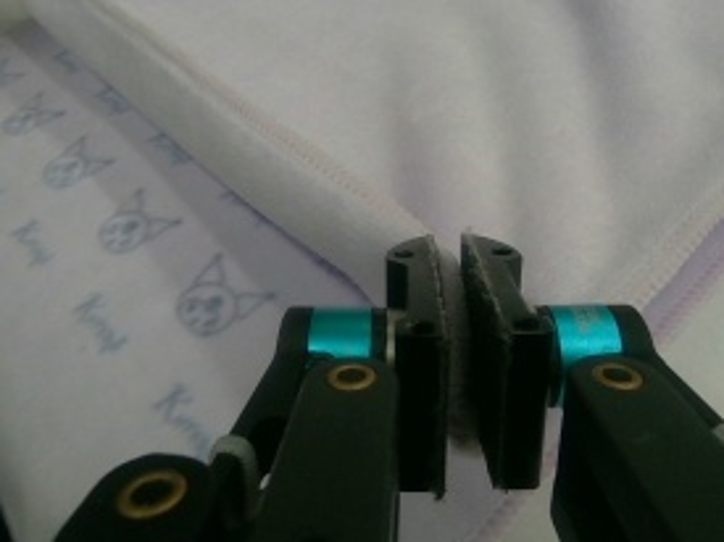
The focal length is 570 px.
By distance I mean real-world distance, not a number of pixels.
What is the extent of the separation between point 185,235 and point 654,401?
161mm

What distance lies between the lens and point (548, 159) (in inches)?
6.94

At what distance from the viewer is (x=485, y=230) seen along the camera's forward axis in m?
0.164

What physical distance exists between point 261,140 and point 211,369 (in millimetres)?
66

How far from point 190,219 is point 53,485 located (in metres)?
0.089

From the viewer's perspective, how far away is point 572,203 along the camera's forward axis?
16.6cm

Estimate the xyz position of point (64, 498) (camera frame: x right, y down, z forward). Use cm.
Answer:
(-7.2, 5.5, 14.2)

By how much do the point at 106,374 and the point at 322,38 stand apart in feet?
0.482

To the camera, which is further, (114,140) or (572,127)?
(114,140)

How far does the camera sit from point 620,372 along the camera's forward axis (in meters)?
0.070

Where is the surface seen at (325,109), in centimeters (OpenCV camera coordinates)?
(-1.3, -5.7, 20.1)

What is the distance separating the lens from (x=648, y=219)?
158 mm

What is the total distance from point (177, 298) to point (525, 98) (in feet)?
0.432

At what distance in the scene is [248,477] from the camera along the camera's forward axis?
6.3 centimetres

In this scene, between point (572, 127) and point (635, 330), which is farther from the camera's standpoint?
point (572, 127)

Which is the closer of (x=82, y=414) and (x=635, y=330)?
(x=635, y=330)

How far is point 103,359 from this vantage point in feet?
0.563

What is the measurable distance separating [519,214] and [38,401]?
0.150m

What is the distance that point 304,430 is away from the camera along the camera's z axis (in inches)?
2.44

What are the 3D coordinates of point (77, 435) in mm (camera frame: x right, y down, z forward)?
(-77, 45, 159)

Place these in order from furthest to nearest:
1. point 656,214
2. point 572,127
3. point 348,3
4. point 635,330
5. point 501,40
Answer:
1. point 348,3
2. point 501,40
3. point 572,127
4. point 656,214
5. point 635,330

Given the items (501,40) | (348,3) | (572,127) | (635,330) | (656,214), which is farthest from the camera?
(348,3)

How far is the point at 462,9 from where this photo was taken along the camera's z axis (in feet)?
0.742
